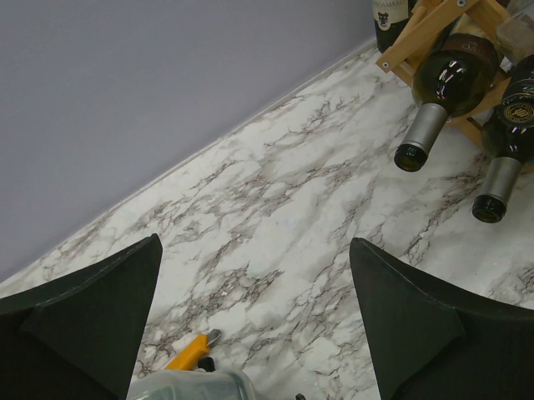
Operator: How far ahead, along the approach direction, is the dark green bottle seen at <506, 156> from the gripper fingers?
a) 18 centimetres
b) 10 centimetres
Robot: a) 18 centimetres
Operator: Operator check: the dark green bottle seen at <506, 156> left or right of TCP?
a) right
b) left
Robot: a) right
Operator: Measured only along the gripper's pointing direction, how far away from the fingertips is the wine bottle seen at <453, 79>?
a) 42 centimetres
b) 22 centimetres
Robot: b) 22 centimetres
